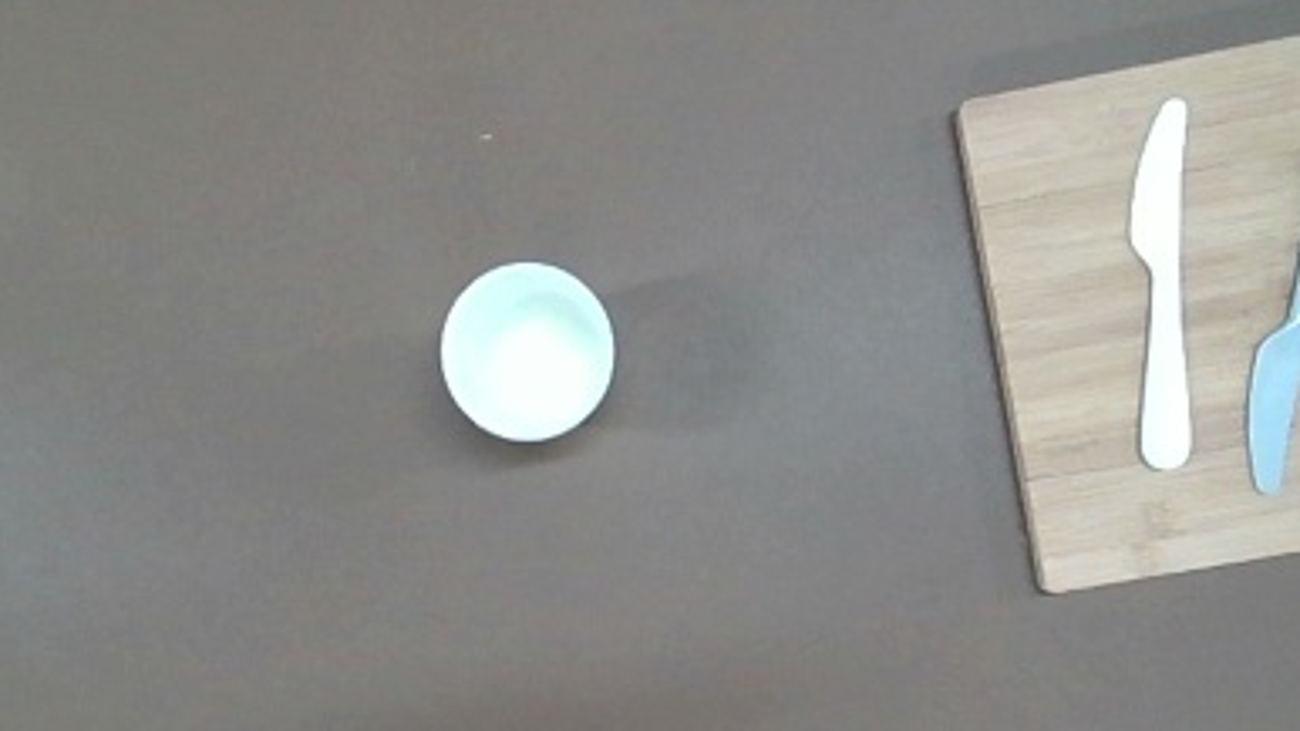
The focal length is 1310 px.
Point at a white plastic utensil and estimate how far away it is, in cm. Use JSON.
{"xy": [1153, 217], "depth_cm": 60.9}
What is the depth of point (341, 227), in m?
0.654
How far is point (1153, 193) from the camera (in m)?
0.609
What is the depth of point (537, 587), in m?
0.648
